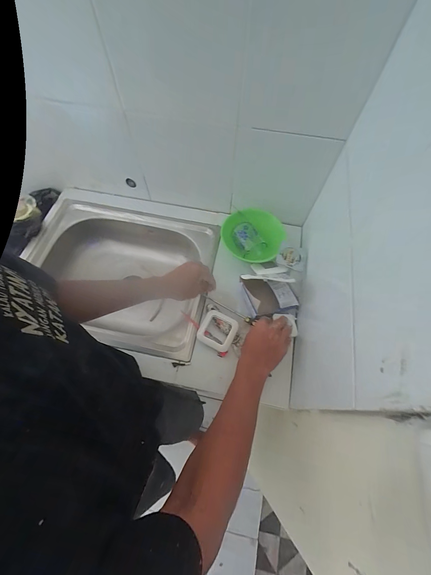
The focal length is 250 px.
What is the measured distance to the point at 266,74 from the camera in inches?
13.85

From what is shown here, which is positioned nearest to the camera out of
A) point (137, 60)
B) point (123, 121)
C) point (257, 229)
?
point (137, 60)

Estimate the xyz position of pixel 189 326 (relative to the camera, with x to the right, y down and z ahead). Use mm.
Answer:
(-62, 94, 599)

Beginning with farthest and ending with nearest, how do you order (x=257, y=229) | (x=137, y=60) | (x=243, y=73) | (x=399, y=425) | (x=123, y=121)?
(x=257, y=229)
(x=123, y=121)
(x=137, y=60)
(x=243, y=73)
(x=399, y=425)

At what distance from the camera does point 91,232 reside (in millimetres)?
778

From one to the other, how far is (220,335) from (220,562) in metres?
1.129

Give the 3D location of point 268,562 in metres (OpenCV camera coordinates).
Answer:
(0.228, 1.190, 1.075)

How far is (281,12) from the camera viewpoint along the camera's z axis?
7.85 inches

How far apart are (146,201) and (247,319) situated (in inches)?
19.29

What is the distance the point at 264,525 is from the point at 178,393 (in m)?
0.997

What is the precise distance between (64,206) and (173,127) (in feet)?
1.348

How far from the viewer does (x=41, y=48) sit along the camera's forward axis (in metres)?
0.488

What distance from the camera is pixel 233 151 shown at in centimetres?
61.9

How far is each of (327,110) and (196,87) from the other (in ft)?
0.801

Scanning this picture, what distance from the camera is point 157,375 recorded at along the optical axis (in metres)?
0.555

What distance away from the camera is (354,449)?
30.7cm

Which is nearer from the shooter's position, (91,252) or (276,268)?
(276,268)

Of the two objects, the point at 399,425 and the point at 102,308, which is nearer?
the point at 399,425

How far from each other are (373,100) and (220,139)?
309 mm

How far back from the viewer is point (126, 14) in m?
0.394

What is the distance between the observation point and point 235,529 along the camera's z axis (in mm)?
1089

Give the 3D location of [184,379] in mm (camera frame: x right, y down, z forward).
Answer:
(-69, 204, 551)

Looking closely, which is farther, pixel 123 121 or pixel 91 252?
pixel 91 252
